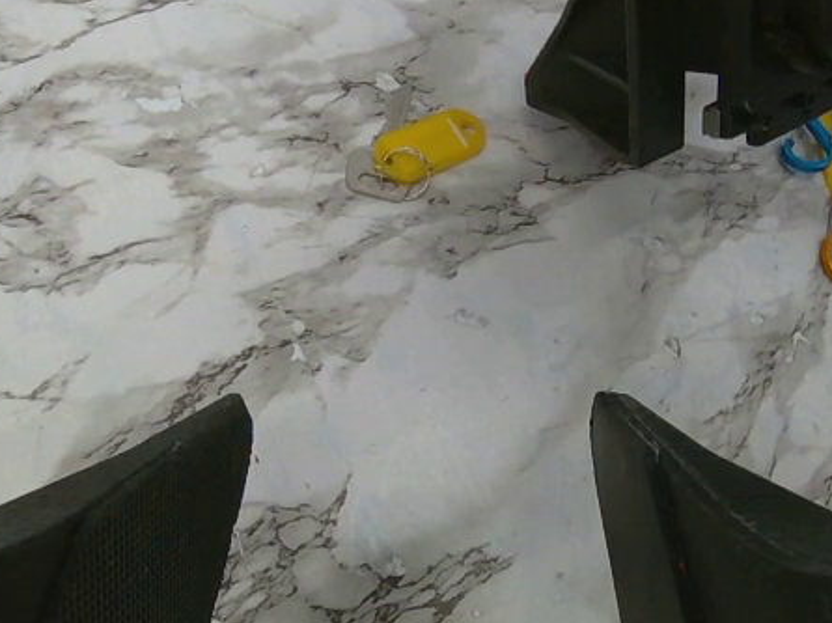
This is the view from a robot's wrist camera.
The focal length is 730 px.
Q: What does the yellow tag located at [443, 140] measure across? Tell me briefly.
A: 2.3 centimetres or so.
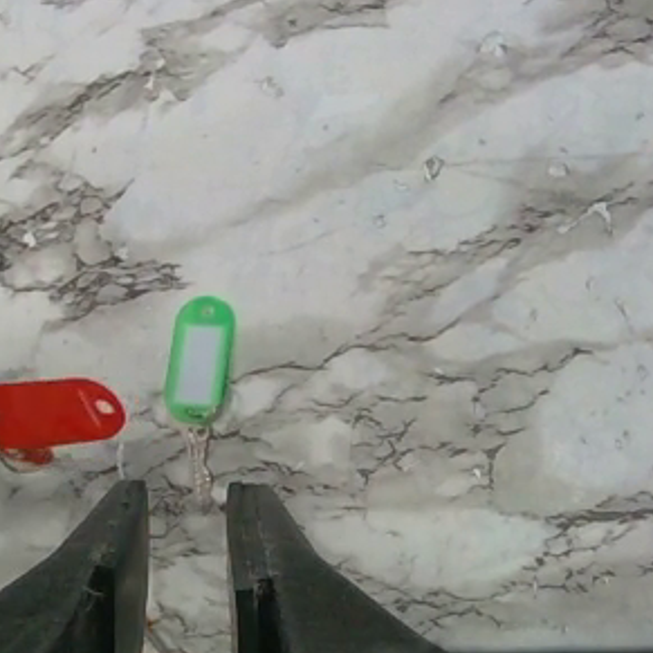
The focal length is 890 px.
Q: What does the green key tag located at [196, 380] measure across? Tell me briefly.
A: 2.3 centimetres or so.
